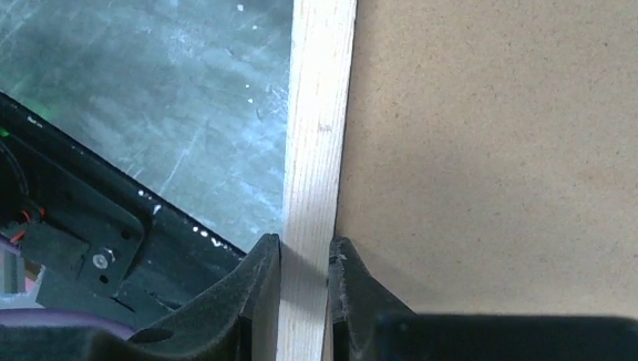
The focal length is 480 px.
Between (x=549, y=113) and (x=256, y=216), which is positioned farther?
(x=256, y=216)

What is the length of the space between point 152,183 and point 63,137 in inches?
2.30

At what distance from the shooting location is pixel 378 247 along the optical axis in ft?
0.504

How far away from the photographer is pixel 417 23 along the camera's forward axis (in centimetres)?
12.5

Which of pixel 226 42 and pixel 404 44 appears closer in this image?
pixel 404 44

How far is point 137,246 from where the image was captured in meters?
0.284

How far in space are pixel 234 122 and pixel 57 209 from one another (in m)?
0.127

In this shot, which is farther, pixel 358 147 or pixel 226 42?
pixel 226 42

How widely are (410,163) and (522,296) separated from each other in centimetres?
6.5

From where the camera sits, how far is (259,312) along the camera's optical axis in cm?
8.5

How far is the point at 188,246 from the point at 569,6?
0.763ft

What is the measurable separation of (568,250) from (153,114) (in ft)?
0.688

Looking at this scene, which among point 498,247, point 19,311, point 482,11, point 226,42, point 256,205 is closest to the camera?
point 482,11

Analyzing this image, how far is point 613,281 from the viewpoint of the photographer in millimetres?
158

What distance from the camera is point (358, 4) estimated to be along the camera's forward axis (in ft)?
0.402

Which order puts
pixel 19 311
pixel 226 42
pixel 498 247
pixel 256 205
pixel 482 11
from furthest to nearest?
pixel 19 311
pixel 256 205
pixel 226 42
pixel 498 247
pixel 482 11

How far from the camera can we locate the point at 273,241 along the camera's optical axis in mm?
139

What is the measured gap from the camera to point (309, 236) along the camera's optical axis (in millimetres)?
146

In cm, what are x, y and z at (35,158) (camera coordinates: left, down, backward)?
(16.2, -1.2, -27.6)

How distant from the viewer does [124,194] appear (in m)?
0.282

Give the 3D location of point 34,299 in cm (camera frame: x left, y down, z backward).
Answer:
(19.6, 8.2, -33.3)

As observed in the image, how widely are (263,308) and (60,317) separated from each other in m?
0.302

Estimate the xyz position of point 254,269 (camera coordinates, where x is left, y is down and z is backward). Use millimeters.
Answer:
(15, 21, -111)
